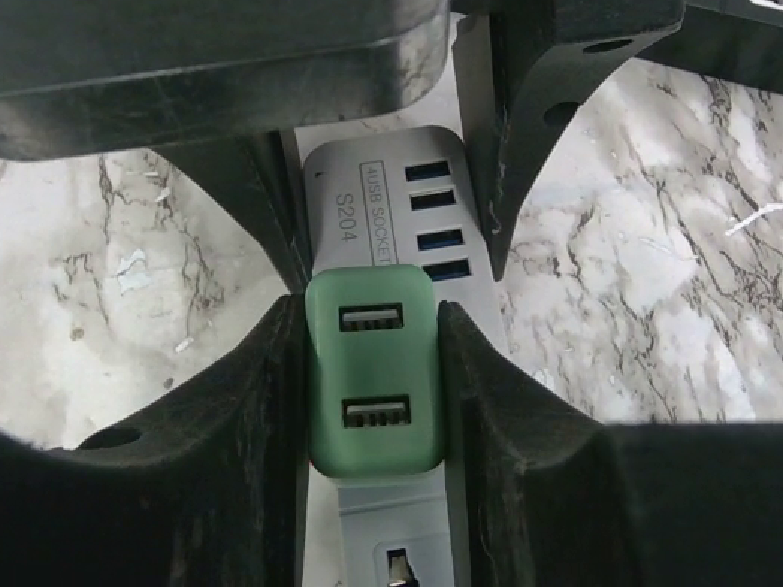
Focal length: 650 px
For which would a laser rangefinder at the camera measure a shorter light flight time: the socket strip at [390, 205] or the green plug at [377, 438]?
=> the green plug
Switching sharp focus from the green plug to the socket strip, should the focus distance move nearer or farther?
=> farther
